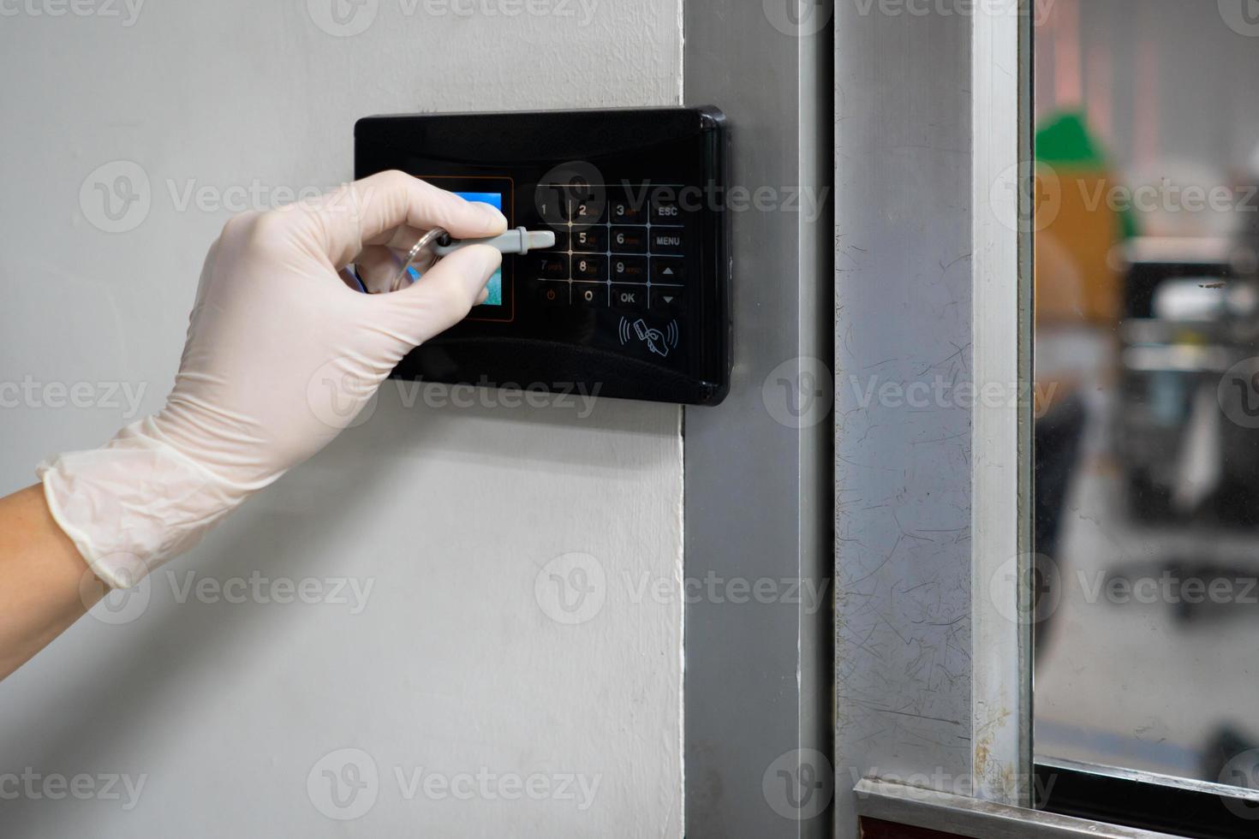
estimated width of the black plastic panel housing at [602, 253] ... 19.3 cm.
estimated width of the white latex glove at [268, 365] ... 9.0 cm.
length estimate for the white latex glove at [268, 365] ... 23.4 cm.
